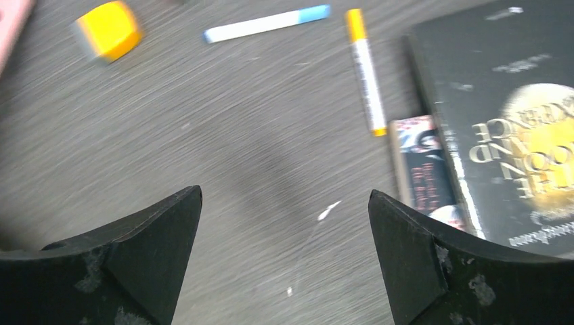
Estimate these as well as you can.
[request] What's the range from the camera to the small box located at (423,169)?
[reply] 25.9 centimeters
[request] what is distance of the dark book located at (508,135) to the camera
[reply] 23.9 centimeters
[request] Taking depth into account, what's the distance between the yellow marker located at (365,68) and the white blue-capped marker located at (267,24)?
[reply] 10.4 centimeters
[request] Say which is more distant from the camera: point (451,269) or the yellow marker located at (365,68).
[reply] the yellow marker located at (365,68)
